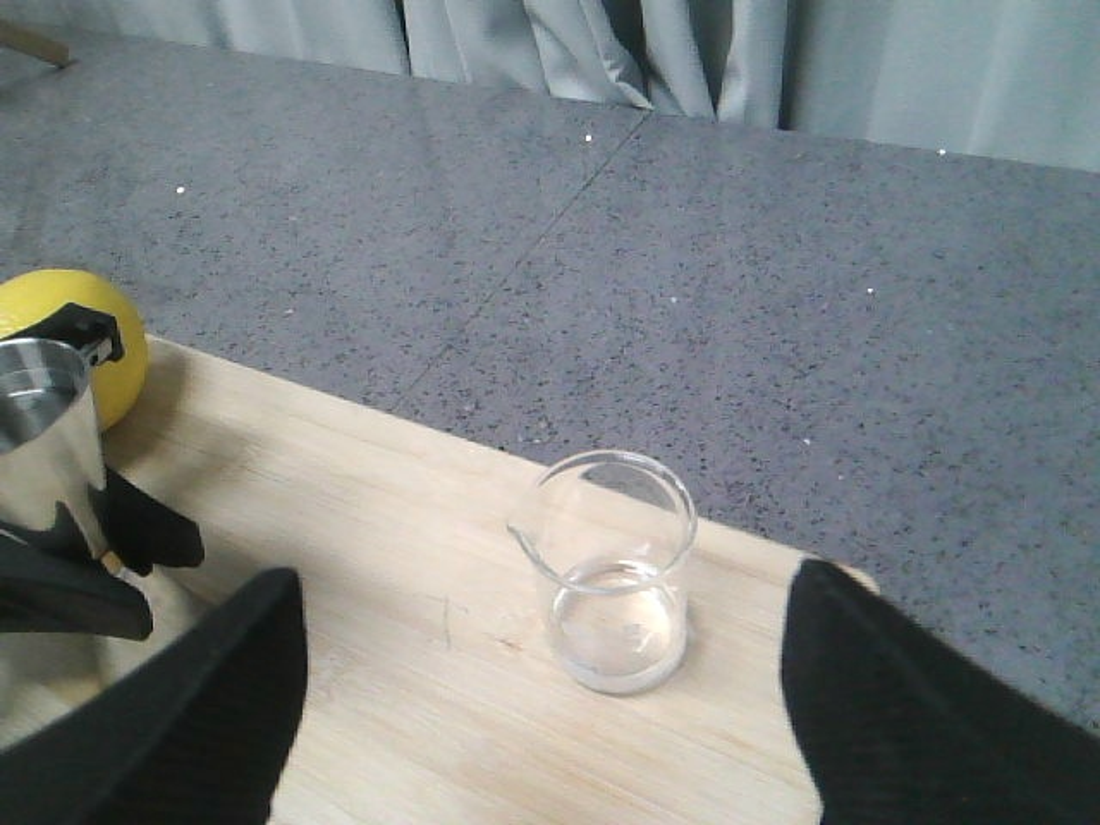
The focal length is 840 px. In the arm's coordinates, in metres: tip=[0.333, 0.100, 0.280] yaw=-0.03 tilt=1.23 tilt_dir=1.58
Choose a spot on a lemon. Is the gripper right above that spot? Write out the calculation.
Lemon: pixel (31, 296)
Spot straight below the gripper: below the image
Error right in the image ≈ -0.209 m
Error up in the image ≈ 0.213 m
Image right, in the arm's axes = (cos(yaw), sin(yaw)) = (cos(-0.03), sin(-0.03)) = (1.000, -0.030)
Image up, in the arm's axes = (-sin(yaw), cos(yaw)) = (0.030, 1.000)
Move = error right · image right + error up · image up = -0.209 · (1.000, -0.030) + 0.213 · (0.030, 1.000) = (-0.203, 0.219) m
Target = tip + move = (0.333, 0.100) + (-0.203, 0.219) = (0.130, 0.319) m
Length of the move = √((-0.203)² + 0.219²) = 0.299 m
Lined up (within 0.02 m)? 0.299 ≥ 0.02, so no
